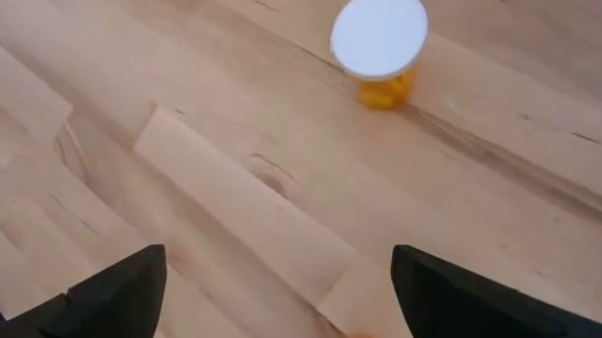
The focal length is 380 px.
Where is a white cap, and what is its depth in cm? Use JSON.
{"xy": [379, 36], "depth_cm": 18.3}
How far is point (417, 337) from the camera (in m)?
0.09
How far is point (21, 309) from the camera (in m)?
0.34
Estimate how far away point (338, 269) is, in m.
0.24
